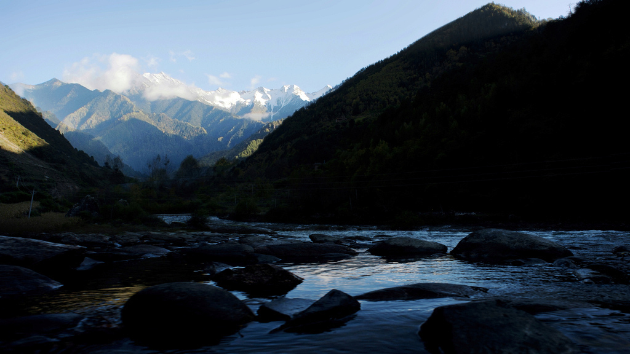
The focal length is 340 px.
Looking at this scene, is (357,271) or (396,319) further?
(357,271)

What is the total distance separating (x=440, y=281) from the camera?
996cm

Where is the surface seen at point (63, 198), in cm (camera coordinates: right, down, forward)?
(-5692, 481, 7631)

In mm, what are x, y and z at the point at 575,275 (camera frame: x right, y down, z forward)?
(7878, 2967, 10188)

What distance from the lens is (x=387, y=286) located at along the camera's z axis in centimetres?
934

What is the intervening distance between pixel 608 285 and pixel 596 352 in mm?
5647

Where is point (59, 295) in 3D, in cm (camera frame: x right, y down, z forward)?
(-638, 296, 841)

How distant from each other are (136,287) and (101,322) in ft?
10.7

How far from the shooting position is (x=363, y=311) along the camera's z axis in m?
6.82

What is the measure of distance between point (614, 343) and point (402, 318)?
3080 millimetres

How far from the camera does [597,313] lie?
248 inches

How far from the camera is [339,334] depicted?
546 centimetres

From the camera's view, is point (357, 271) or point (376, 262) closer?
point (357, 271)

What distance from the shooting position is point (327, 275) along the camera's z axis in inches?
449

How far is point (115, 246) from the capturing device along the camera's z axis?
877 inches

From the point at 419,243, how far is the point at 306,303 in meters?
12.5

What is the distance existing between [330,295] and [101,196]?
261 ft

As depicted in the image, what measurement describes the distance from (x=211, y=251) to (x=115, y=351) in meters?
11.4

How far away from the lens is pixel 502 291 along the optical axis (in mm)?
8289

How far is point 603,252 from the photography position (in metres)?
16.8

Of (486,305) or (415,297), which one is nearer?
(486,305)

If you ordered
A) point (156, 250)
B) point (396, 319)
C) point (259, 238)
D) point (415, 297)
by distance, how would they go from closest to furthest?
point (396, 319)
point (415, 297)
point (156, 250)
point (259, 238)

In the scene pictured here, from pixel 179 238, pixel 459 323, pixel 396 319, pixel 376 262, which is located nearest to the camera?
pixel 459 323
